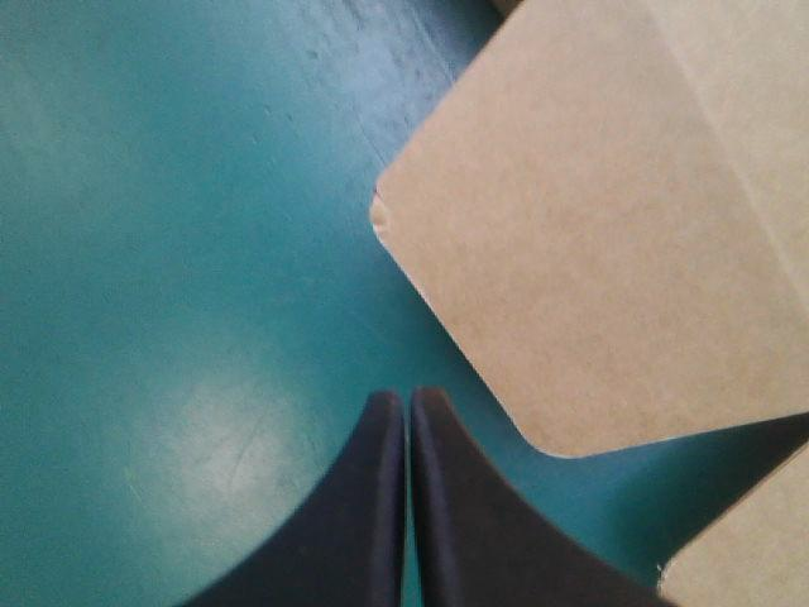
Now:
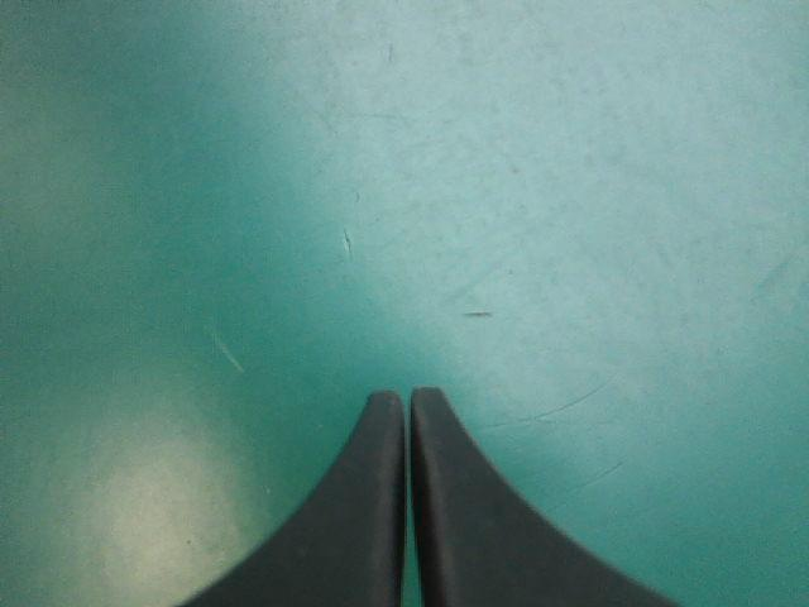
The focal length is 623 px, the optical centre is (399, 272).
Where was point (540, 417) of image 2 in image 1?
hidden
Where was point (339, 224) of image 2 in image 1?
hidden
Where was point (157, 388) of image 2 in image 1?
hidden
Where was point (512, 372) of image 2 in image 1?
hidden
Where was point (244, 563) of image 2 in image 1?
on the gripper
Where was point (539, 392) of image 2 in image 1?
hidden
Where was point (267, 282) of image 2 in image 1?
hidden
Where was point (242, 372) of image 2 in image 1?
hidden
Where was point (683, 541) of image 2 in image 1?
out of view
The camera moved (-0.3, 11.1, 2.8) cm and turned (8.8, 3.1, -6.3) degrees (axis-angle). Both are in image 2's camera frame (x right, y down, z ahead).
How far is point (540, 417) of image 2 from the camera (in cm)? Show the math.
Match in image 1: hidden, so can't triangulate
Estimated depth ≈ 19.7 cm
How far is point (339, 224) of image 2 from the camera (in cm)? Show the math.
Match in image 1: hidden, so can't triangulate
Estimated depth ≈ 20.6 cm
